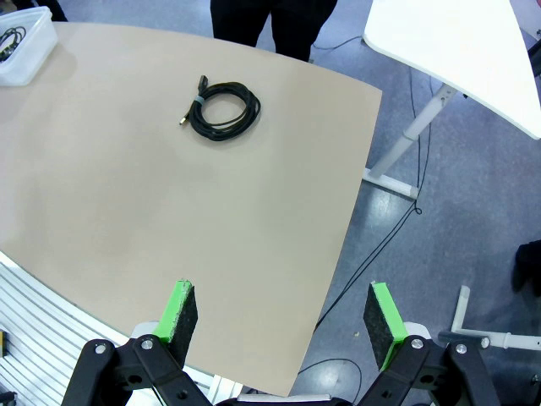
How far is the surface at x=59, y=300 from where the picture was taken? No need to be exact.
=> ~57 cm
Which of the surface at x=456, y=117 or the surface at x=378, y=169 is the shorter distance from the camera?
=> the surface at x=378, y=169
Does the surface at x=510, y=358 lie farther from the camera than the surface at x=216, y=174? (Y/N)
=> Y
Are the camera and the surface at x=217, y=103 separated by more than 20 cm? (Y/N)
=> Y
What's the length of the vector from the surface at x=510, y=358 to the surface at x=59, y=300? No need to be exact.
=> ~214 cm
